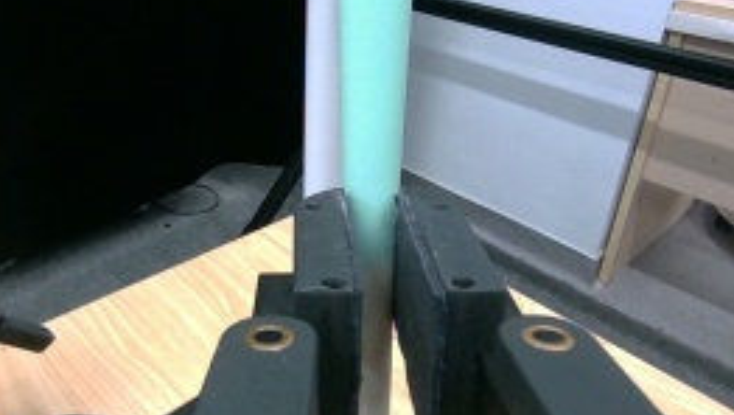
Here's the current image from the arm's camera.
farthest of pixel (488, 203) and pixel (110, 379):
Pixel (488, 203)
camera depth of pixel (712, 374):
1.40 m
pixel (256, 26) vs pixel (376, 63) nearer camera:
Pixel (376, 63)
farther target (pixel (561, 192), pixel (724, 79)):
Pixel (561, 192)
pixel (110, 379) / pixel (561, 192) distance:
1.35 m
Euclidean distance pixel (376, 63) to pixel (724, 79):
1.12 m
